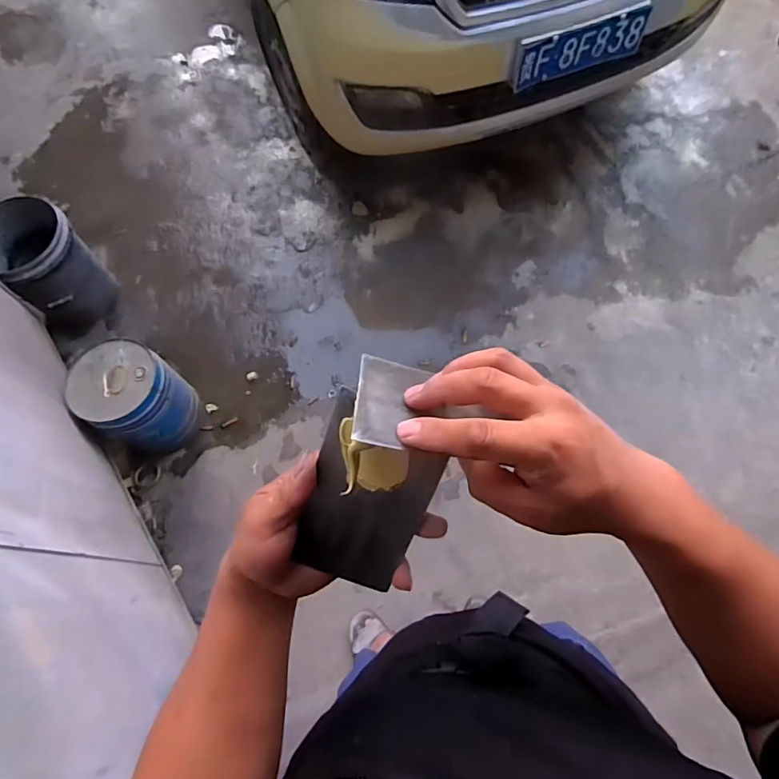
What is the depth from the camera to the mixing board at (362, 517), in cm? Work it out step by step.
Opposite edges: (354, 400), (293, 553)
Actual span across the view ~ 10.4 cm
Span in the image = sqrt((354 - 293)**2 + (553 - 400)**2) = 165 px
Focal length ~ 500 px
Distance from the camera = focal length * actual span / span in the image = 500 * 10.4 / 165 = 31.5 cm
